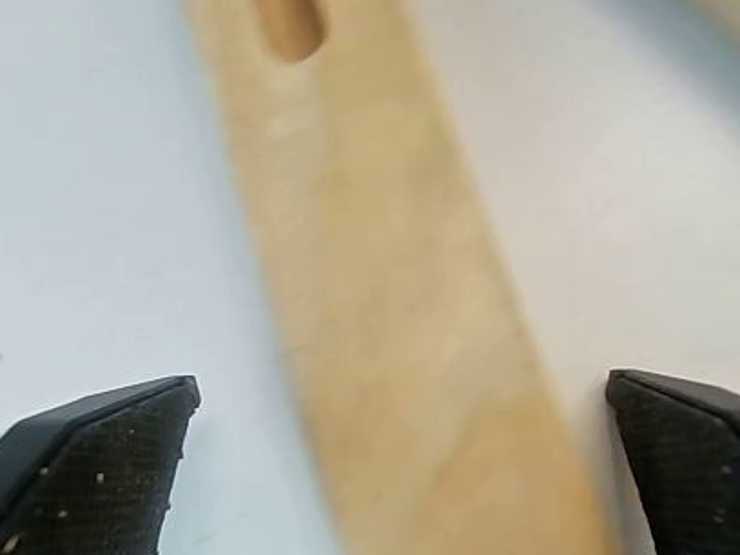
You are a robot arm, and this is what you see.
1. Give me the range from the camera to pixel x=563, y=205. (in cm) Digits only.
10.7
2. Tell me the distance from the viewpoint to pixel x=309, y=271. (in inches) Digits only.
3.5
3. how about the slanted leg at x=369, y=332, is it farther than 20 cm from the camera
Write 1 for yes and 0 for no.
0
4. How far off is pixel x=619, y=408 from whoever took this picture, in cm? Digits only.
9.2
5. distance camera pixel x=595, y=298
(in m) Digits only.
0.102
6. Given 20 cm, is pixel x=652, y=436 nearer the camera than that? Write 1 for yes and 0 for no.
1
